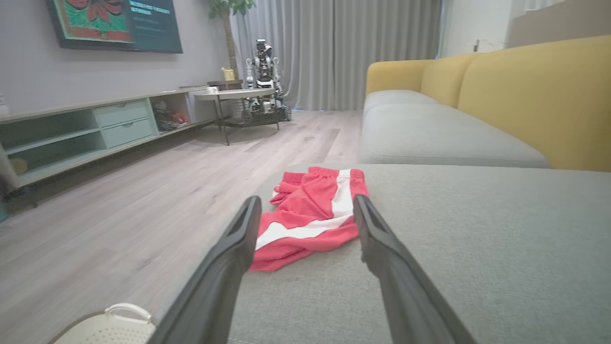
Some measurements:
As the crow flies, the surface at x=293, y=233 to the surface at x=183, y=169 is 171.8 centimetres.
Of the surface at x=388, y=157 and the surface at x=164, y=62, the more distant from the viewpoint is the surface at x=164, y=62.
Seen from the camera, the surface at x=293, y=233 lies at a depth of 32.5 centimetres.
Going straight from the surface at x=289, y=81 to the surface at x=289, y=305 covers 405.8 centimetres.
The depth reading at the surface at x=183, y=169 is 178.0 centimetres.
